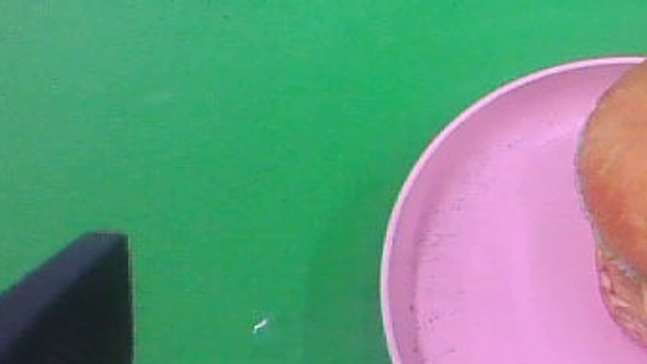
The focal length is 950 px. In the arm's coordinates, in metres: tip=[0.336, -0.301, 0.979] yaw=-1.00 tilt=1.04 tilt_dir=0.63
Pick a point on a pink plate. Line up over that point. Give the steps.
Pink plate: pixel (506, 361)
Spot straight below the gripper: below the image
Error right in the image: about 0.013 m
Error up in the image: about 0.083 m
Image right, in the arm's axes = (cos(yaw), sin(yaw)) = (cos(-1.00), sin(-1.00)) = (0.540, -0.841)
Image up, in the arm's axes = (-sin(yaw), cos(yaw)) = (0.841, 0.540)
Move = error right * image right + error up * image up = 0.013 * (0.540, -0.841) + 0.083 * (0.841, 0.540) = (0.077, 0.034) m
Target = tip + move = (0.336, -0.301) + (0.077, 0.034) = (0.413, -0.267) m
Length of the move = sqrt(0.077^2 + 0.034^2) = 0.084 m
Lined up before the move (within 0.02 m)? 0.084 >= 0.02, so no
